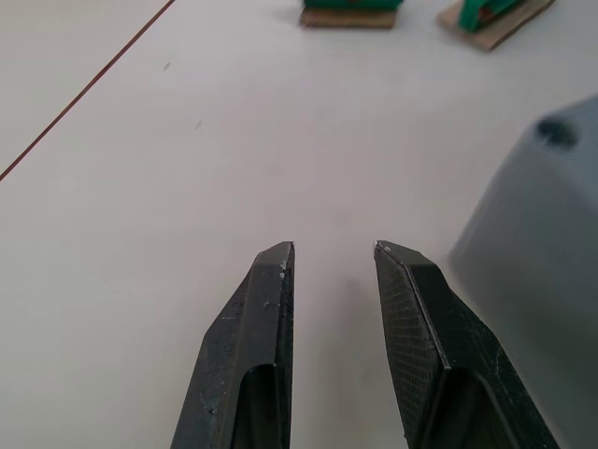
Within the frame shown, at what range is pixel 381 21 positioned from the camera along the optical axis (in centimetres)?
19.1

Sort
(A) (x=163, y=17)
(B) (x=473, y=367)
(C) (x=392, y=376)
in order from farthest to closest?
(A) (x=163, y=17), (C) (x=392, y=376), (B) (x=473, y=367)

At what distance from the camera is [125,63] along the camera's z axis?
0.191 metres

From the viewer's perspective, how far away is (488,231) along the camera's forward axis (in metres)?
0.095

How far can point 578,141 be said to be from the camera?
0.072 meters

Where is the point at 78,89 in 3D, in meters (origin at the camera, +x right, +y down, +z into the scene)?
(-0.110, -0.067, 0.182)

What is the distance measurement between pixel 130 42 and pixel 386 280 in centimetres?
19.8

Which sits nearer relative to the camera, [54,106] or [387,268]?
[387,268]

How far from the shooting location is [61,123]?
6.65 inches

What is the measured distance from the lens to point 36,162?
0.157 metres

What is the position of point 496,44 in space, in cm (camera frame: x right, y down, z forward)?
(9.7, -8.7, 17.6)

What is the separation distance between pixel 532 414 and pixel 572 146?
0.167ft

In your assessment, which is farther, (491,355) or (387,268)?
(387,268)

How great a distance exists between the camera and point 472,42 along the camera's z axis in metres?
0.181

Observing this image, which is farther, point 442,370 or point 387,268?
point 387,268

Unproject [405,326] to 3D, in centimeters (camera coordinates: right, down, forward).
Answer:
(2.1, 2.0, 7.2)

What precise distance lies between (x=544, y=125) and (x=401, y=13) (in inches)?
6.07

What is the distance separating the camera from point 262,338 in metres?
0.062

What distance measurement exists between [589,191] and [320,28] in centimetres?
16.7

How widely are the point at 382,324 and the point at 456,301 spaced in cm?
2.2

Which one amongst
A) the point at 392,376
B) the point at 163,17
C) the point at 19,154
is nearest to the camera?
the point at 392,376

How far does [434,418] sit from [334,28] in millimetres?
191

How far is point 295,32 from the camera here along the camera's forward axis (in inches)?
7.70
